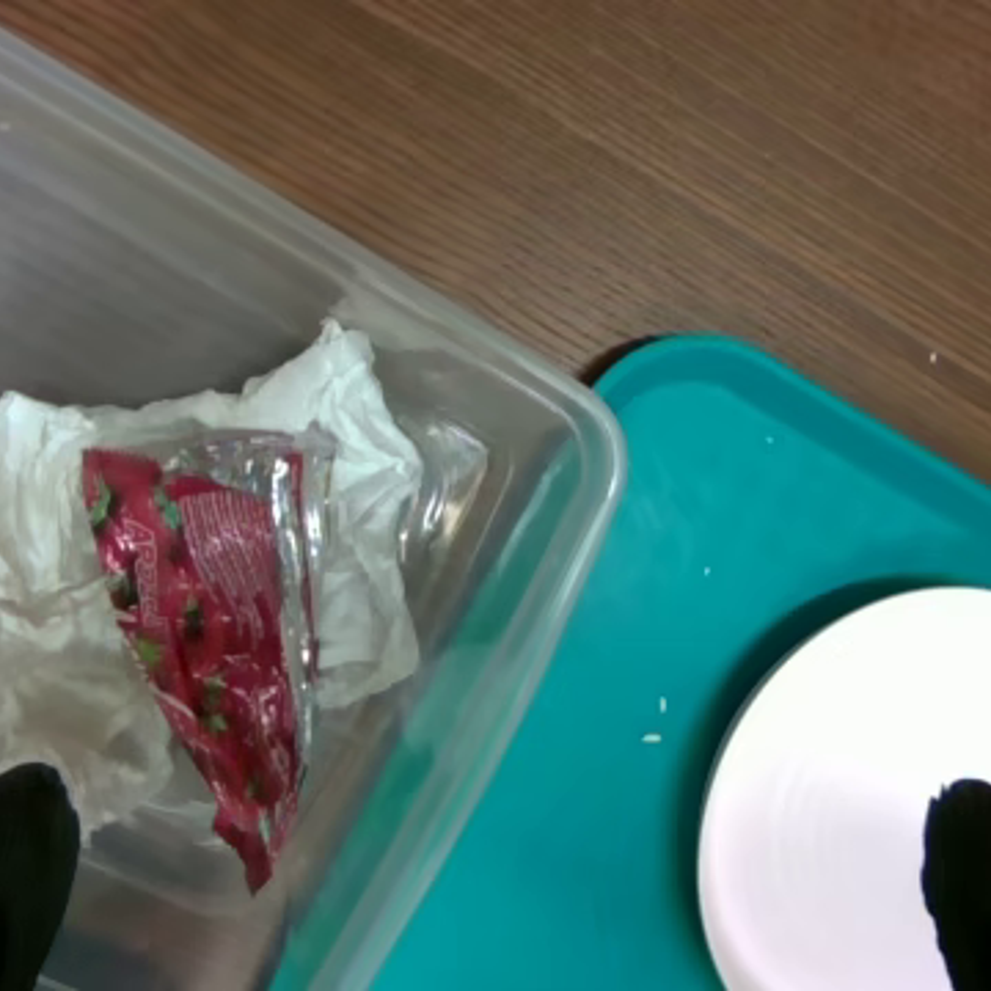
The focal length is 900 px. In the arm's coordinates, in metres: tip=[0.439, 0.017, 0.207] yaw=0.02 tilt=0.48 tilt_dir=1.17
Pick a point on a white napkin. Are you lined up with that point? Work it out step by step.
White napkin: pixel (9, 620)
Going straight down, the gripper lands at: (379, 596)
Offset right in the picture ≈ -0.102 m
Offset up in the picture ≈ -0.006 m
Picture right, in the arm's axes = (cos(yaw), sin(yaw)) = (cos(0.02), sin(0.02)) = (1.000, 0.020)
Picture up, in the arm's axes = (-sin(yaw), cos(yaw)) = (-0.020, 1.000)
Move = offset right · picture right + offset up · picture up = -0.102 · (1.000, 0.020) + (-0.006) · (-0.020, 1.000) = (-0.102, -0.008) m
Goal = tip + move = (0.439, 0.017) + (-0.102, -0.008) = (0.337, 0.009) m
Distance to move = √((-0.102)² + (-0.008)²) = 0.102 m
Lined up (within 0.02 m)? 0.102 ≥ 0.02, so no
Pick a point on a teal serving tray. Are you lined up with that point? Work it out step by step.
Teal serving tray: pixel (791, 513)
Going straight down, the gripper lands at: (379, 596)
Offset right in the picture ≈ 0.152 m
Offset up in the picture ≈ 0.023 m
Picture right, in the arm's axes = (cos(yaw), sin(yaw)) = (cos(0.02), sin(0.02)) = (1.000, 0.020)
Picture up, in the arm's axes = (-sin(yaw), cos(yaw)) = (-0.020, 1.000)
Move = offset right · picture right + offset up · picture up = 0.152 · (1.000, 0.020) + 0.023 · (-0.020, 1.000) = (0.152, 0.026) m
Goal = tip + move = (0.439, 0.017) + (0.152, 0.026) = (0.591, 0.043) m
Distance to move = √(0.152² + 0.026²) = 0.154 m
Lined up (within 0.02 m)? 0.154 ≥ 0.02, so no
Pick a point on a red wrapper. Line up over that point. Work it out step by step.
Red wrapper: pixel (210, 513)
Going straight down, the gripper lands at: (379, 596)
Offset right in the picture ≈ -0.046 m
Offset up in the picture ≈ 0.025 m
Picture right, in the arm's axes = (cos(yaw), sin(yaw)) = (cos(0.02), sin(0.02)) = (1.000, 0.020)
Picture up, in the arm's axes = (-sin(yaw), cos(yaw)) = (-0.020, 1.000)
Move = offset right · picture right + offset up · picture up = -0.046 · (1.000, 0.020) + 0.025 · (-0.020, 1.000) = (-0.046, 0.024) m
Goal = tip + move = (0.439, 0.017) + (-0.046, 0.024) = (0.393, 0.041) m
Distance to move = √((-0.046)² + 0.024²) = 0.052 m
Lined up to begin with (within 0.02 m)? 0.052 ≥ 0.02, so no
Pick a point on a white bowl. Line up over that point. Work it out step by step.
White bowl: pixel (951, 686)
Going straight down, the gripper lands at: (379, 596)
Offset right in the picture ≈ 0.218 m
Offset up in the picture ≈ -0.042 m
Picture right, in the arm's axes = (cos(yaw), sin(yaw)) = (cos(0.02), sin(0.02)) = (1.000, 0.020)
Picture up, in the arm's axes = (-sin(yaw), cos(yaw)) = (-0.020, 1.000)
Move = offset right · picture right + offset up · picture up = 0.218 · (1.000, 0.020) + (-0.042) · (-0.020, 1.000) = (0.219, -0.038) m
Goal = tip + move = (0.439, 0.017) + (0.219, -0.038) = (0.658, -0.021) m
Distance to move = √(0.219² + (-0.038)²) = 0.222 m
Lined up to begin with (within 0.02 m)? 0.222 ≥ 0.02, so no
